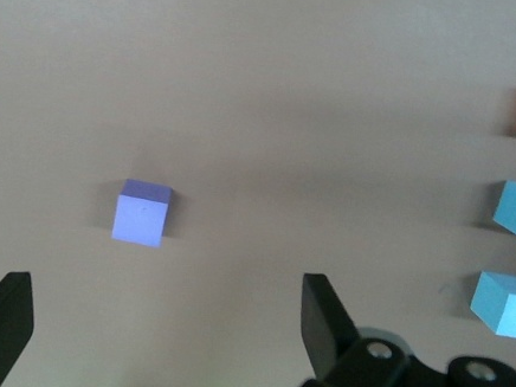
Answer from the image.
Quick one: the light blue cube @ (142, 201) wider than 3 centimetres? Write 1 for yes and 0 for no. 1
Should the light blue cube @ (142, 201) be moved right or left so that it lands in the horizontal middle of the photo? Right
